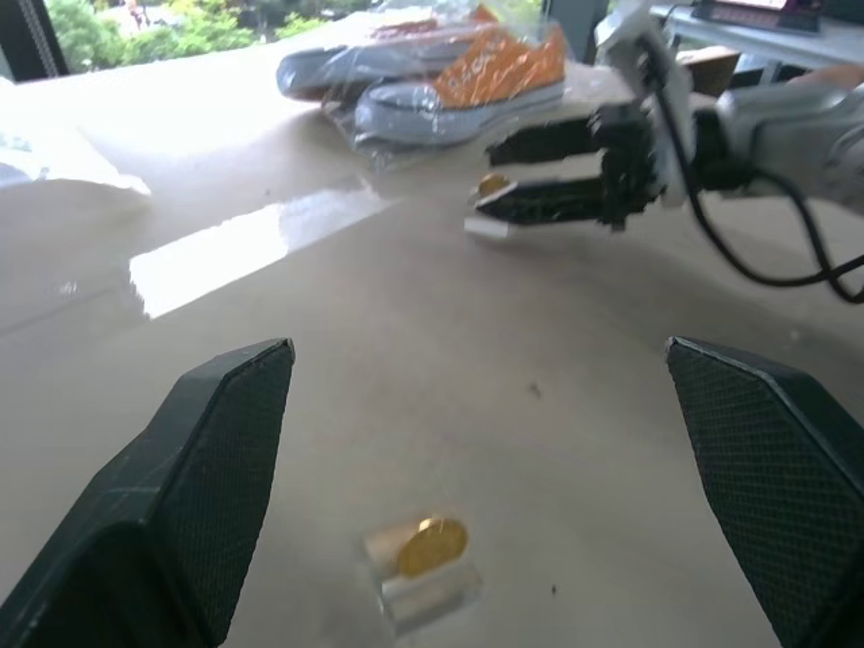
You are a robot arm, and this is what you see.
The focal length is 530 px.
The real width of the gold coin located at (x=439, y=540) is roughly 1.6 centimeters.
